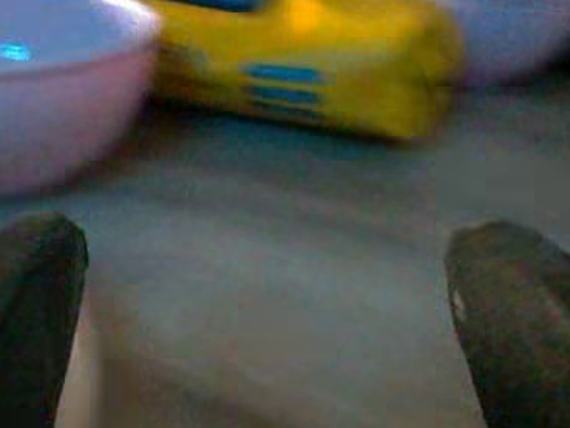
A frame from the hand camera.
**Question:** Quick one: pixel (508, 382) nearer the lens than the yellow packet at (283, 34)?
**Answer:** Yep.

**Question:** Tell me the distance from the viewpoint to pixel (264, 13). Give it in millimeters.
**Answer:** Roughly 301 mm.

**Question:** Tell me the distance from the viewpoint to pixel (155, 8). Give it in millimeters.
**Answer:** Roughly 305 mm.

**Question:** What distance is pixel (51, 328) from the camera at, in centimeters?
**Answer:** Roughly 7.7 cm.

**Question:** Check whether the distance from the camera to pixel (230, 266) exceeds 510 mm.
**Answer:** Nope.

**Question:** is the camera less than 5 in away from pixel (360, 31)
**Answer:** Nope.

